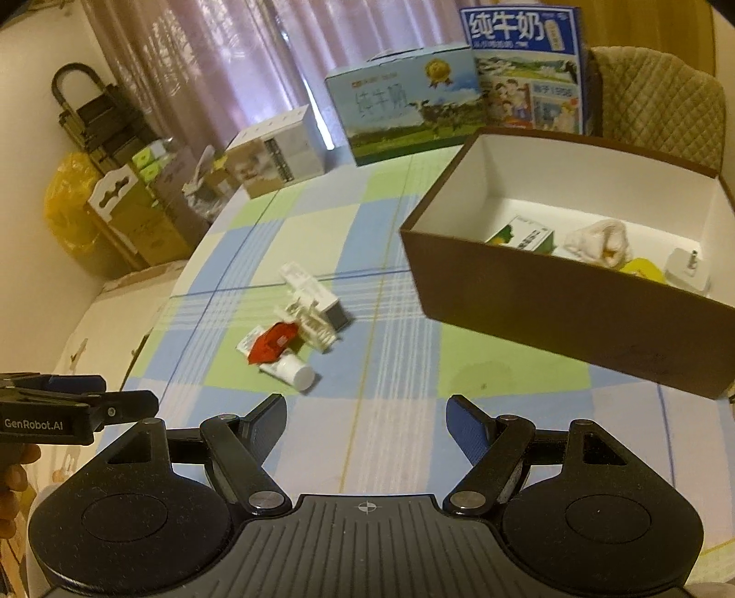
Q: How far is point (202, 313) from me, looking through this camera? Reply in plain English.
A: Looking through the camera, point (202, 313) is about 50.9cm away.
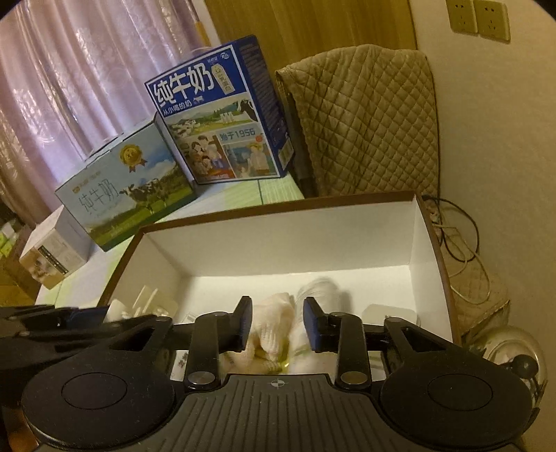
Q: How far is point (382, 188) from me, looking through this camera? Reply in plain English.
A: Looking through the camera, point (382, 188) is about 67.6cm away.
